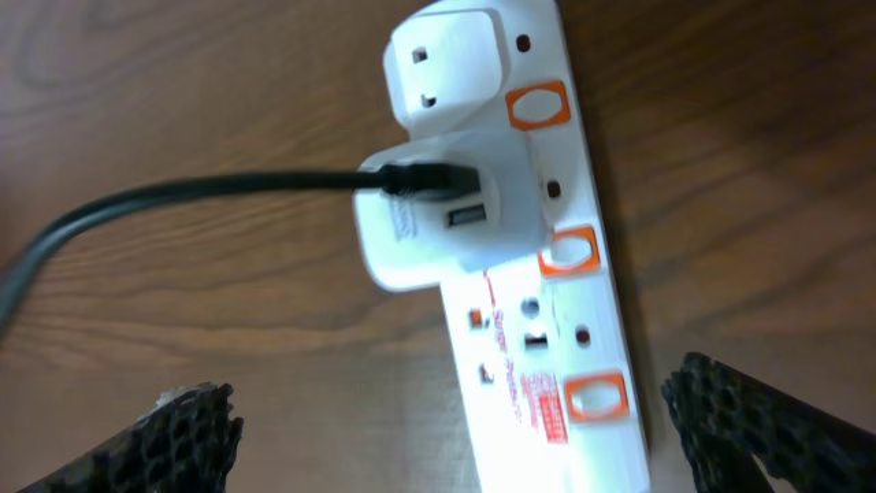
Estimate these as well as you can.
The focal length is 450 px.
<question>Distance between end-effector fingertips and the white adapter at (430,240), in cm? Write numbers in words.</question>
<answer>six centimetres</answer>
